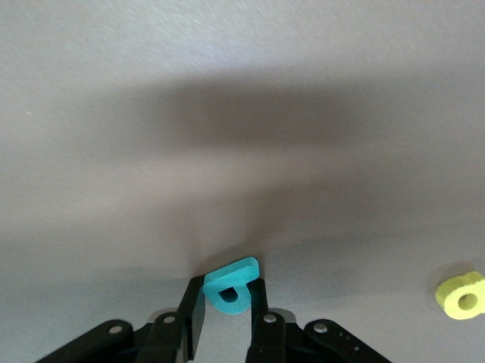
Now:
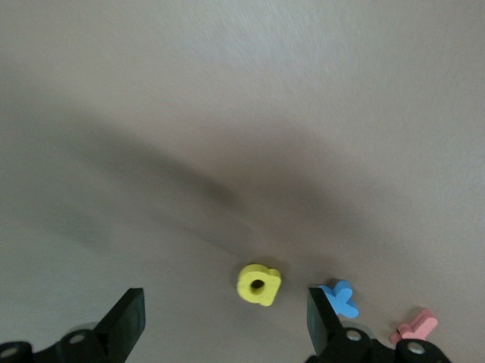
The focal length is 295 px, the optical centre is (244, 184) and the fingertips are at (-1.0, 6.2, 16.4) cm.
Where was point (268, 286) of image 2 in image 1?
[478, 295]
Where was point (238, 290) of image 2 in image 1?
[450, 315]
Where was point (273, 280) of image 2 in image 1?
[480, 286]
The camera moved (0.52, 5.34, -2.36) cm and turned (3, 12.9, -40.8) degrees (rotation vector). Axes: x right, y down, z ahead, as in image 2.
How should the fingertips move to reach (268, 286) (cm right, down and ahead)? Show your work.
In image 1: (478, 295)
Lens distortion: small
Corrected for the turn = (478, 295) rotated by (-3, -12.9, 40.8) degrees = (276, 396)
Disparity in y = 396 - 286 = 110 px
Pixels from centre = 396 - 184 = 212 px
Depth = (focal length * move down - pixels from centre * move ahead) / disparity = (295 * 5.34 - 212 * (-2.36)) / 110 = (1575.3 - (-500.32)) / 110 = 2075.62 / 110 = 18.9 cm
Right of the camera = (x - centre x) * depth / focal length = (268 - 244) * 18.9 / 295 = 1.5 cm
Down from the camera = (y - centre y) * depth / focal length = (286 - 184) * 18.9 / 295 = 6.5 cm
Offset = (right, down, depth) - fingertips = (1.5, 6.5, 18.9) - (-1.0, 6.2, 16.4) = (2.5, 0.3, 2.5) cm
Between the fingers? no
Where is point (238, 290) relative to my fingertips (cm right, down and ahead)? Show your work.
In image 1: (450, 315)
Lens distortion: small
Corrected for the turn = (450, 315) rotated by (-3, -12.9, 40.8) degrees = (245, 398)
Disparity in y = 398 - 290 = 108 px
Pixels from centre = 398 - 184 = 214 px
Depth = (focal length * move down - pixels from centre * move ahead) / disparity = (295 * 5.34 - 214 * (-2.36)) / 108 = (1575.3 - (-505.04)) / 108 = 2080.34 / 108 = 19.3 cm
Right of the camera = (x - centre x) * depth / focal length = (238 - 244) * 19.3 / 295 = -0.4 cm
Down from the camera = (y - centre y) * depth / focal length = (290 - 184) * 19.3 / 295 = 6.9 cm
Offset = (right, down, depth) - fingertips = (-0.4, 6.9, 19.3) - (-1.0, 6.2, 16.4) = (0.6, 0.7, 2.9) cm
Between the fingers? no
